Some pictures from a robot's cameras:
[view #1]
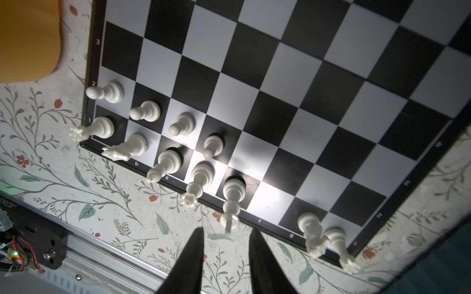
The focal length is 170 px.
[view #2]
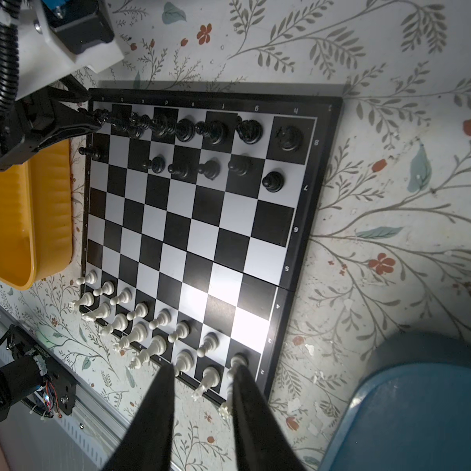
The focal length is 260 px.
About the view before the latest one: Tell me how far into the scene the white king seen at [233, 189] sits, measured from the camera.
137 mm

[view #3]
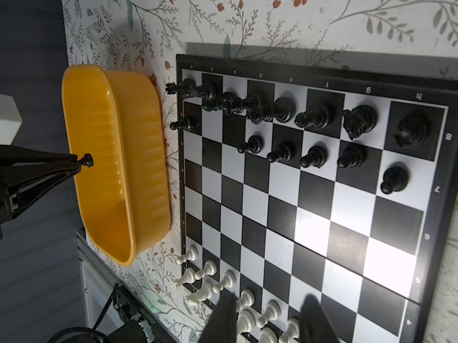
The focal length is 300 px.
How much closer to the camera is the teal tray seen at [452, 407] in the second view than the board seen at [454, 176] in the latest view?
40 mm

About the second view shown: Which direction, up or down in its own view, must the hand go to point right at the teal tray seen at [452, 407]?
down

